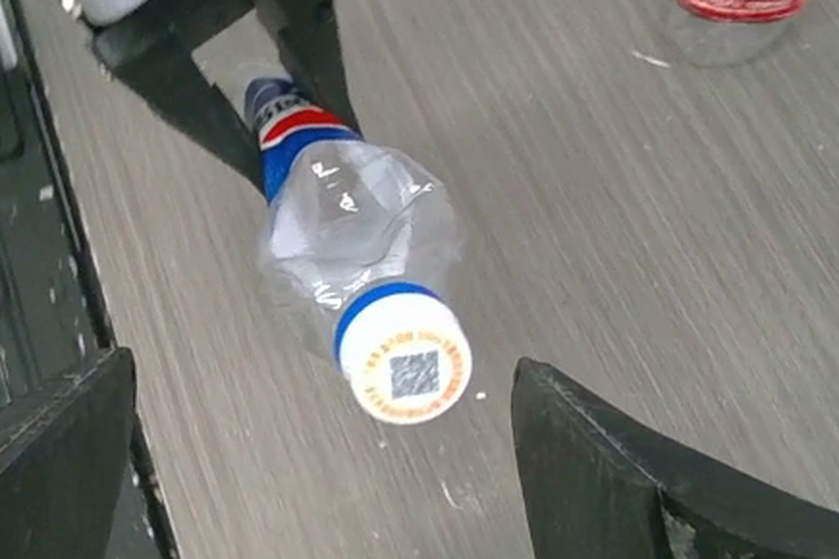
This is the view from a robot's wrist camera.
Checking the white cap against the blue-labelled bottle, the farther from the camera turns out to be the blue-labelled bottle.
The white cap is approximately 0.029 meters in width.
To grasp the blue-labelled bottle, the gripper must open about 0.062 meters.
